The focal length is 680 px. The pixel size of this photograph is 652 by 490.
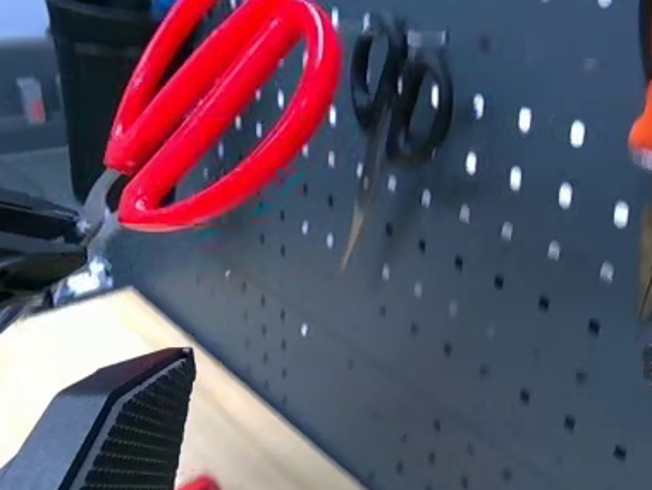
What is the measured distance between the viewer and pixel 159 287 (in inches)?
24.50

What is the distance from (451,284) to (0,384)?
15.56 inches

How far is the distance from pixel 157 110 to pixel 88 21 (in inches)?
7.23

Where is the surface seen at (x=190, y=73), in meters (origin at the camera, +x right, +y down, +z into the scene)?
(-0.037, -0.047, 0.193)

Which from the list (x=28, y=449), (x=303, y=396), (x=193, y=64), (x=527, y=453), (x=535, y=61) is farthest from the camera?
(x=303, y=396)

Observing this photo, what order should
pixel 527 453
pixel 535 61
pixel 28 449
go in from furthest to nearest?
1. pixel 527 453
2. pixel 535 61
3. pixel 28 449

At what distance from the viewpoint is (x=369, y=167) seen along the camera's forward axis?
0.33 m

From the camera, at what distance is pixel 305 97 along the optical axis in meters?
0.17

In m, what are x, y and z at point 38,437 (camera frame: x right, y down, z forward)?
(-0.031, 0.021, 0.072)

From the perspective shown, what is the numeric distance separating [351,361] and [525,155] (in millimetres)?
187

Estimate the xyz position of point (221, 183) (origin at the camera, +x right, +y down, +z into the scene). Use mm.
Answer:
(-27, -16, 181)

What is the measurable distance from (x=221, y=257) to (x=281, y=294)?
0.08m

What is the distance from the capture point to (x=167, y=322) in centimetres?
62.1

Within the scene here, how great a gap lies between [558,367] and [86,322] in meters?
0.47

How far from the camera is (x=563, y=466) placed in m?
0.28

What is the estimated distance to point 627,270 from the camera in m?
0.23

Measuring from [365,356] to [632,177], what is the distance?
7.93 inches

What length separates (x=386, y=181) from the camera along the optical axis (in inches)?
12.96

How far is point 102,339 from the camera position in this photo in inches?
23.44

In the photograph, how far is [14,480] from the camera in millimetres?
66

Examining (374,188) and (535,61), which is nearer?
(535,61)

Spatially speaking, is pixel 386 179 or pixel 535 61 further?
pixel 386 179

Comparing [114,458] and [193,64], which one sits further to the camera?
[193,64]
